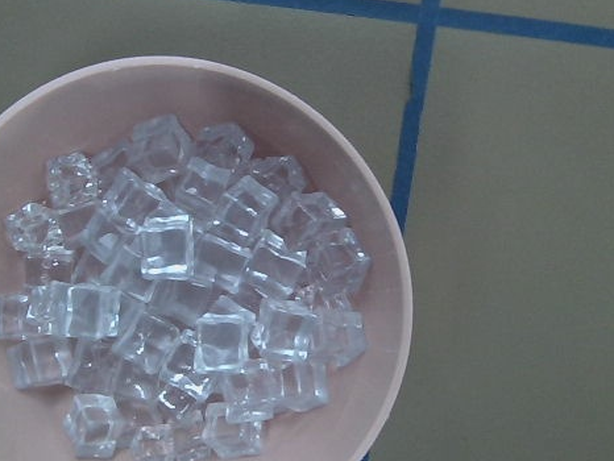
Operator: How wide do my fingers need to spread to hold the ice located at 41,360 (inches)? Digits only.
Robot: 1
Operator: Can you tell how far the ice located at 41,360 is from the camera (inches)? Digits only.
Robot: 12
